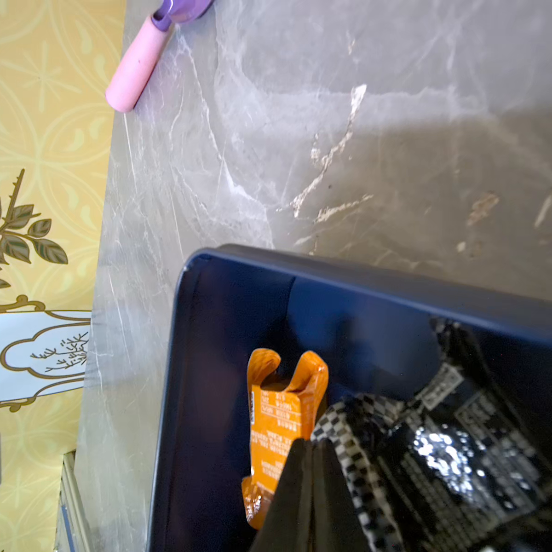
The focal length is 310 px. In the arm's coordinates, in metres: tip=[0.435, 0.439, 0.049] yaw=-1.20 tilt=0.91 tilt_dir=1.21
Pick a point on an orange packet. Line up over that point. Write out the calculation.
Orange packet: at (284, 407)
Where the gripper would land: (373, 422)
Offset right in the image ≈ -0.017 m
Offset up in the image ≈ 0.008 m
Image right, in the arm's axes = (cos(yaw), sin(yaw)) = (cos(-1.20), sin(-1.20)) = (0.362, -0.932)
Image up, in the arm's axes = (-sin(yaw), cos(yaw)) = (0.932, 0.362)
Move = offset right × image right + offset up × image up = -0.017 × (0.362, -0.932) + 0.008 × (0.932, 0.362) = (0.001, 0.019) m
Goal = tip + move = (0.435, 0.439) + (0.001, 0.019) = (0.436, 0.458) m
Distance to move = √(0.001² + 0.019²) = 0.019 m
Lined up already (within 0.02 m)? 0.019 < 0.02, so yes
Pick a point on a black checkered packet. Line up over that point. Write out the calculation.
Black checkered packet: at (355, 422)
Where the gripper would land: (373, 422)
Offset right in the image ≈ 0.011 m (measured in the arm's xy plane; from this camera angle, the point appears left of the landing spot)
Offset up in the image ≈ 0.009 m
Image right, in the arm's axes = (cos(yaw), sin(yaw)) = (cos(-1.20), sin(-1.20)) = (0.362, -0.932)
Image up, in the arm's axes = (-sin(yaw), cos(yaw)) = (0.932, 0.362)
Move = offset right × image right + offset up × image up = 0.011 × (0.362, -0.932) + 0.009 × (0.932, 0.362) = (0.012, -0.007) m
Goal = tip + move = (0.435, 0.439) + (0.012, -0.007) = (0.447, 0.432) m
Distance to move = √(0.012² + (-0.007)²) = 0.014 m
Lined up already (within 0.02 m)? 0.014 < 0.02, so yes
